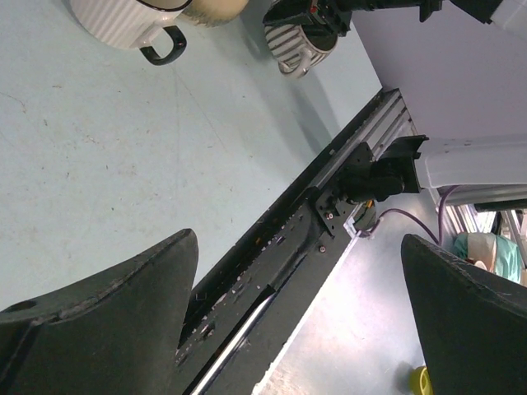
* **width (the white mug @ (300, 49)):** 3.3 inches
